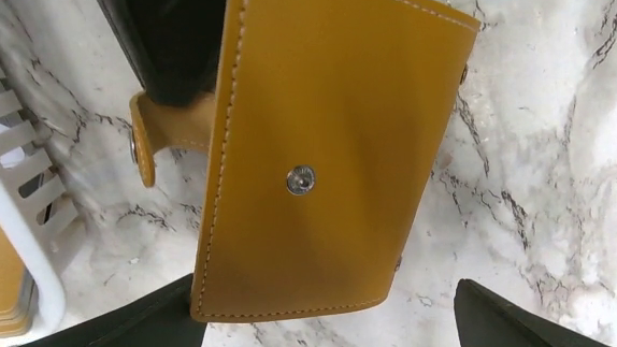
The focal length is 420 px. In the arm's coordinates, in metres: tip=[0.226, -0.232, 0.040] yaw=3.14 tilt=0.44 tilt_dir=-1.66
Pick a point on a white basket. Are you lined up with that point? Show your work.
White basket: at (46, 246)
Spot straight below the gripper: (328, 291)
Gap right in the image ≈ -0.082 m
Gap up in the image ≈ 0.026 m
Image right, in the arm's axes = (cos(yaw), sin(yaw)) = (cos(3.14), sin(3.14)) = (-1.000, 0.002)
Image up, in the arm's axes = (-sin(yaw), cos(yaw)) = (-0.002, -1.000)
Move = gap right × image right + gap up × image up = -0.082 × (-1.000, 0.002) + 0.026 × (-0.002, -1.000) = (0.082, -0.026) m
Target = tip + move = (0.226, -0.232) + (0.082, -0.026) = (0.308, -0.258) m
Distance to move = √(0.082² + (-0.026)²) = 0.086 m
Lined up (within 0.02 m)? 0.086 ≥ 0.02, so no
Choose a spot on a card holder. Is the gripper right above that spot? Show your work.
Card holder: at (342, 67)
Spot straight below the gripper: (328, 291)
Gap right in the image ≈ 0.006 m
Gap up in the image ≈ 0.074 m
Image right, in the arm's axes = (cos(yaw), sin(yaw)) = (cos(3.14), sin(3.14)) = (-1.000, 0.002)
Image up, in the arm's axes = (-sin(yaw), cos(yaw)) = (-0.002, -1.000)
Move = gap right × image right + gap up × image up = 0.006 × (-1.000, 0.002) + 0.074 × (-0.002, -1.000) = (-0.006, -0.074) m
Target = tip + move = (0.226, -0.232) + (-0.006, -0.074) = (0.220, -0.306) m
Distance to move = √((-0.006)² + (-0.074)²) = 0.074 m
Lined up (within 0.02 m)? 0.074 ≥ 0.02, so no
